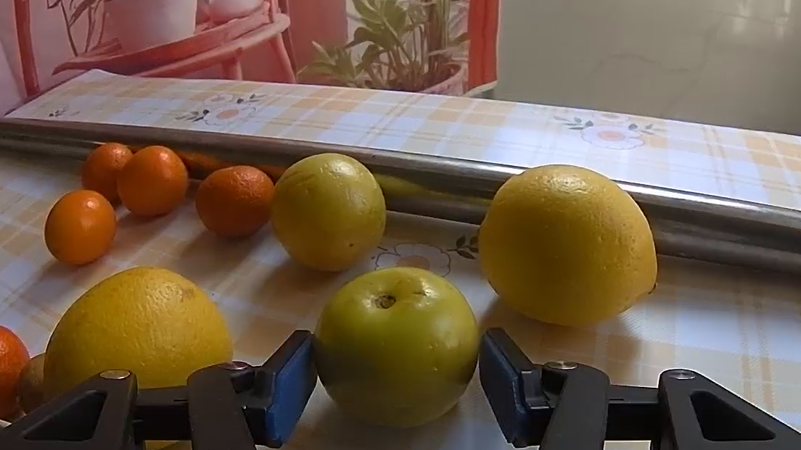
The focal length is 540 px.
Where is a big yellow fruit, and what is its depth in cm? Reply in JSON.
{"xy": [567, 245], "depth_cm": 16.1}
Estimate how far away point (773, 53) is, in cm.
101.2
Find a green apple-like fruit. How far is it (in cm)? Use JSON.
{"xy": [397, 336], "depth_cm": 12.2}
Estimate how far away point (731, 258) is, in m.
0.190
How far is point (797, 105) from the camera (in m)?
1.041
